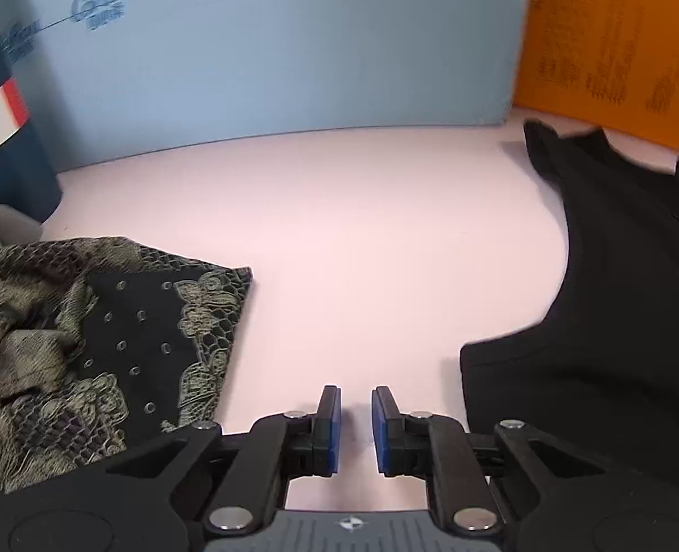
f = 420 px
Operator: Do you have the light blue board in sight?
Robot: Yes
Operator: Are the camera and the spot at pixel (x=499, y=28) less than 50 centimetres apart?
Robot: Yes
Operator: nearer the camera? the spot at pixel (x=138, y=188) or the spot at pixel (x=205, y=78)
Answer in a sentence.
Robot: Of the spot at pixel (x=138, y=188) and the spot at pixel (x=205, y=78), the lower depth value goes to the spot at pixel (x=205, y=78).
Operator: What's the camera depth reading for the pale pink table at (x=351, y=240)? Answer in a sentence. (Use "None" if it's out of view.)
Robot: Along the camera's viewing axis, the pale pink table at (x=351, y=240) is 27.5 centimetres out.
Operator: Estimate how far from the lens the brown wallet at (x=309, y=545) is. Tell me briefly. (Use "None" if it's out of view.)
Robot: None
